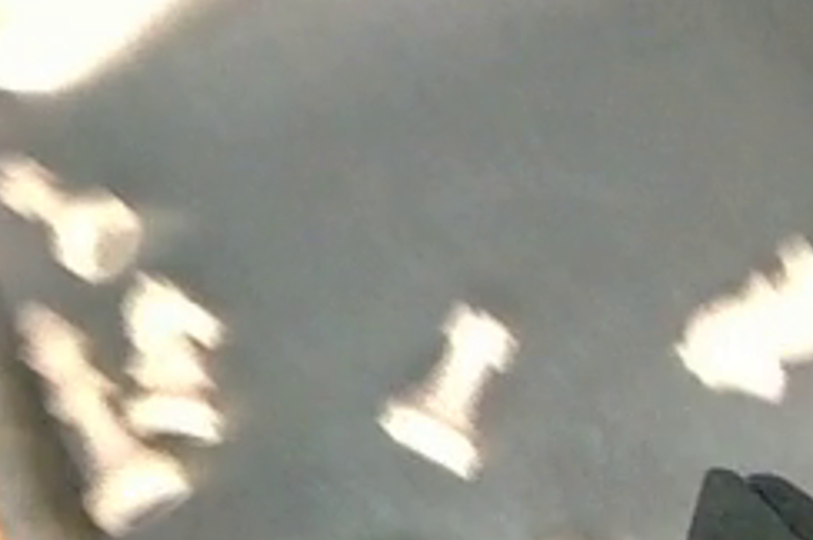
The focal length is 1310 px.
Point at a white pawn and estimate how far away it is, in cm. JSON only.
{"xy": [424, 421], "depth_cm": 24.3}
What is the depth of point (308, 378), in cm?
26.0
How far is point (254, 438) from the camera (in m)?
0.260
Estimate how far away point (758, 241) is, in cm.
24.5
